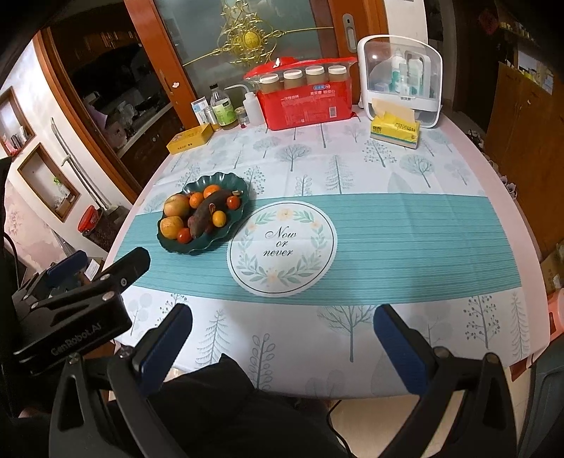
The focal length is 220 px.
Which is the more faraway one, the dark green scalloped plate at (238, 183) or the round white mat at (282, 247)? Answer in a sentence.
Comparing how far the dark green scalloped plate at (238, 183) and the round white mat at (282, 247) are from the camera, the farther is the dark green scalloped plate.
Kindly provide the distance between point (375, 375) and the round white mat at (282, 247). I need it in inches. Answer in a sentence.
A string stretched from point (375, 375) to the round white mat at (282, 247) would measure 10.4 in.
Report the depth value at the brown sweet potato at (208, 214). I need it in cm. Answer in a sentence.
The brown sweet potato at (208, 214) has a depth from the camera of 41.3 cm.
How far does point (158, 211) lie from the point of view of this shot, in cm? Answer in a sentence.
From the viewpoint of this photo, point (158, 211) is 54.9 cm away.
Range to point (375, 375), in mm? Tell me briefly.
Point (375, 375) has a depth from the camera of 235 mm.
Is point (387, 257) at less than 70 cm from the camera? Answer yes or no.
yes
